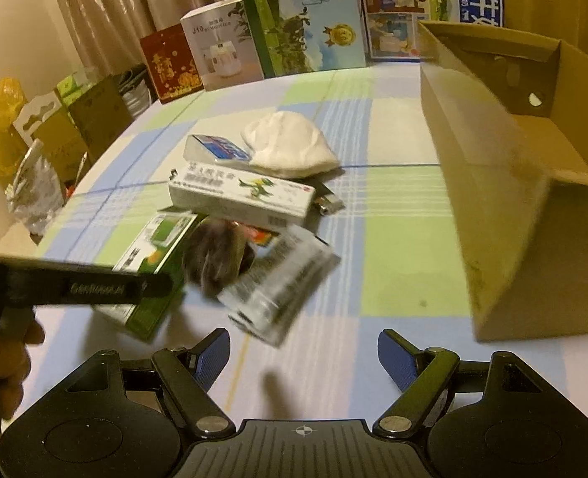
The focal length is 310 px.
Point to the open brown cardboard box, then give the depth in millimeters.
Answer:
[513,204], 113 millimeters

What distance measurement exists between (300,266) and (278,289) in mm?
24

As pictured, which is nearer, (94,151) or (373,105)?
(373,105)

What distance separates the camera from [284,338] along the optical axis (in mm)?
205

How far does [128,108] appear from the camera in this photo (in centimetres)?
128.9

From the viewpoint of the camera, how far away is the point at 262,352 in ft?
0.657

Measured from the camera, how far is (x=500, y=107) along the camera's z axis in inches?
4.46

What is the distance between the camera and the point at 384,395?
0.535 ft

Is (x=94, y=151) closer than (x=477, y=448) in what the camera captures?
No

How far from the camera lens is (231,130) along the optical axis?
442mm

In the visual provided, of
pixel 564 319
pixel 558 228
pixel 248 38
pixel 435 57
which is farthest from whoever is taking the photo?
pixel 248 38

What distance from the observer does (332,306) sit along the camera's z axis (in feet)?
0.704

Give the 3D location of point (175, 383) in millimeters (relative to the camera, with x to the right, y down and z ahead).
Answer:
(-31, 37, 71)

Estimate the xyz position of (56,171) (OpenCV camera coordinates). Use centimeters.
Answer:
(-99.4, -29.9, 100.7)

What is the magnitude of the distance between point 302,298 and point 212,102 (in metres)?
0.477

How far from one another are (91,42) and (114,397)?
2.123 meters

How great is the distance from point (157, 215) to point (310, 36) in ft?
1.468

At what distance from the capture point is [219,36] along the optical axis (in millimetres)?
509
